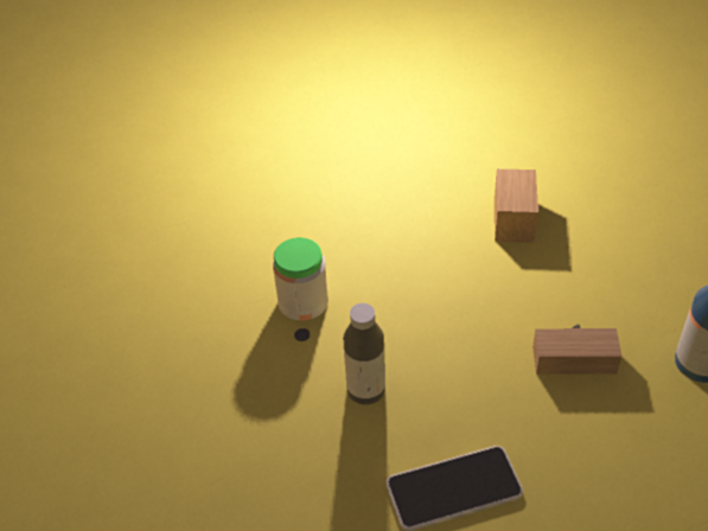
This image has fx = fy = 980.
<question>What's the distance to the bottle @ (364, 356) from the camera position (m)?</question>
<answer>1.19</answer>
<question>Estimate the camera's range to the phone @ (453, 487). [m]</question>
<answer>1.17</answer>
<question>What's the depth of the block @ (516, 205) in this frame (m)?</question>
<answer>1.41</answer>
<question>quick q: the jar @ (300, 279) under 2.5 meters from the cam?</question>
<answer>yes</answer>
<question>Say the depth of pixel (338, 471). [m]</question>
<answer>1.20</answer>
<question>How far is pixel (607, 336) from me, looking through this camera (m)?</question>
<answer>1.28</answer>
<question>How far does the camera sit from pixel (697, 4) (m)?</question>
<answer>1.85</answer>
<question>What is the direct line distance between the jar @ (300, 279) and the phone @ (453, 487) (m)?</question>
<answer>0.34</answer>
